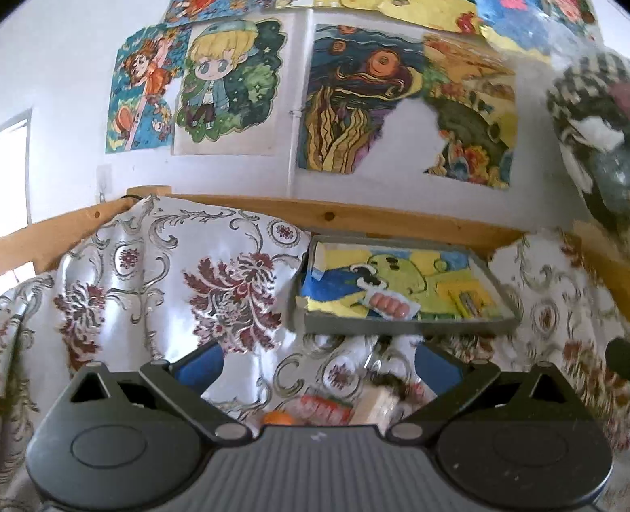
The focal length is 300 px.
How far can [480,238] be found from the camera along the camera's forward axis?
603 millimetres

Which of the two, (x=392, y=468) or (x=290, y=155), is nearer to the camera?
(x=392, y=468)

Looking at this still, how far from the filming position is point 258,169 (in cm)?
66.2

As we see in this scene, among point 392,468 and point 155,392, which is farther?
point 155,392

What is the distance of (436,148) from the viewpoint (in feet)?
2.049

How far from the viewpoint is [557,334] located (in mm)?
340

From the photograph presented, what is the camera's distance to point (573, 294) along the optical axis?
1.194 feet

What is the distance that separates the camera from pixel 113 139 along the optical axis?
65.4cm

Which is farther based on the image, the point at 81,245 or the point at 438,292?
the point at 438,292

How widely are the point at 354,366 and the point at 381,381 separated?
0.156 feet

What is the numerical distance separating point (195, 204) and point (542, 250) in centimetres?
67.1

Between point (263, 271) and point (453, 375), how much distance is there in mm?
387

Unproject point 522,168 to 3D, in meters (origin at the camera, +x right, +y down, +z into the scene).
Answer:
(0.528, -0.234, 0.613)

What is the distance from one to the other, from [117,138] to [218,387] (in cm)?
73.1

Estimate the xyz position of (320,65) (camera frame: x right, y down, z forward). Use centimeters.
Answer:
(1.0, -43.6, 58.6)

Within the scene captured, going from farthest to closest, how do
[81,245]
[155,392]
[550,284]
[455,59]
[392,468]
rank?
1. [455,59]
2. [550,284]
3. [81,245]
4. [155,392]
5. [392,468]

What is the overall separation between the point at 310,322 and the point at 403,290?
7.89 inches

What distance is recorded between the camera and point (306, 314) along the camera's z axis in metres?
0.398

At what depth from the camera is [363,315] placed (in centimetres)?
44.7

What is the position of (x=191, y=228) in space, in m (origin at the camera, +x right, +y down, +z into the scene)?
(-0.200, -0.046, 0.458)

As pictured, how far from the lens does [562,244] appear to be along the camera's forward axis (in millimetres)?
448

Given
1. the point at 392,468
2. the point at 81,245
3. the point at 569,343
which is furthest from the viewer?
the point at 81,245

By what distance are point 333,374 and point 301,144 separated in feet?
1.612
